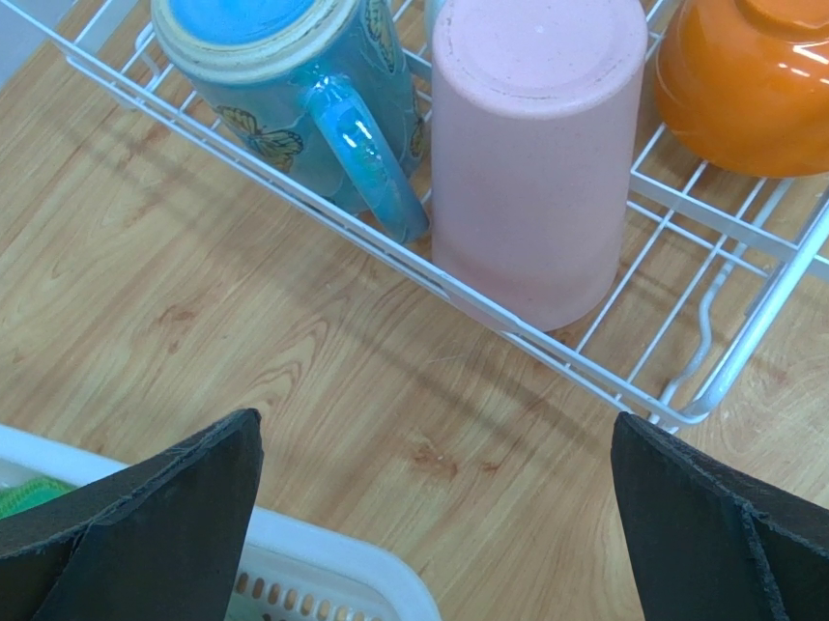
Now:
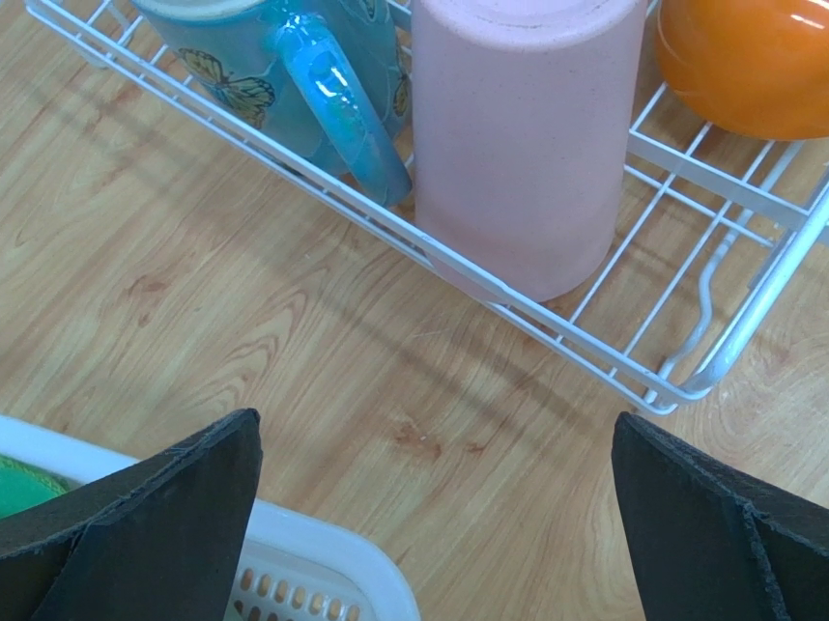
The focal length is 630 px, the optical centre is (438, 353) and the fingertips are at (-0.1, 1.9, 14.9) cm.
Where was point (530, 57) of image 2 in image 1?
[540, 124]
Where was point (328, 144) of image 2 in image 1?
[350, 186]
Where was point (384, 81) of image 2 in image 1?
[400, 124]
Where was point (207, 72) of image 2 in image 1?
[242, 126]
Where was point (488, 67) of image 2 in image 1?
[502, 131]
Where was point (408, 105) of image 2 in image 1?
[424, 149]
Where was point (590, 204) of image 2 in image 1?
[594, 244]
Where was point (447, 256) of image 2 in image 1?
[461, 290]
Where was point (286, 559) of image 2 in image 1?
[314, 573]
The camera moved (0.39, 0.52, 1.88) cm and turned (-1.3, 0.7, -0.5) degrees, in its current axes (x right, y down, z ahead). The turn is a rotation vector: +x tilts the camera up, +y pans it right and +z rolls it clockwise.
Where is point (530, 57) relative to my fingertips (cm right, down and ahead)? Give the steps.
Match in image 1: (540, 124)
Lens distortion: small
Without the rotation = (540, 124) rotated by (1.3, -0.7, 0.5) degrees = (535, 109)
Shift in y = 109 − 57 = 52 px
Pixels from centre = 109 − 353 = -244 px
Depth = (focal length × move down − pixels from centre × move ahead) / shift = (630 × 0.52 − (-244) × 1.88) / 52 = (327.6 − (-458.72)) / 52 = 786.32 / 52 = 15.1 cm
Right of the camera = (x − centre x) × depth / focal length = (530 − 438) × 15.1 / 630 = 2.2 cm
Down from the camera = (y − centre y) × depth / focal length = (57 − 353) × 15.1 / 630 = -7.1 cm
Offset = (right, down, depth) − fingertips = (2.2, -7.1, 15.1) − (-0.1, 1.9, 14.9) = (2.3, -9.0, 0.2) cm
Between the fingers? no
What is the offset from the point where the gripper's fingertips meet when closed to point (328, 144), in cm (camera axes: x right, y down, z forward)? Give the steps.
Match in image 1: (350, 186)
Lens distortion: small
Without the rotation = (350, 186) rotated by (1.3, -0.7, 0.5) degrees = (343, 169)
Shift in y = 169 − 144 = 25 px
Pixels from centre = 169 − 353 = -184 px
Depth = (focal length × move down − pixels from centre × move ahead) / shift = (630 × 0.52 − (-184) × 1.88) / 25 = (327.6 − (-345.92)) / 25 = 673.52 / 25 = 26.9 cm
Right of the camera = (x − centre x) × depth / focal length = (328 − 438) × 26.9 / 630 = -4.7 cm
Down from the camera = (y − centre y) × depth / focal length = (144 − 353) × 26.9 / 630 = -8.9 cm
Offset = (right, down, depth) − fingertips = (-4.7, -8.9, 26.9) − (-0.1, 1.9, 14.9) = (-4.6, -10.8, 12.0) cm
Between the fingers? no
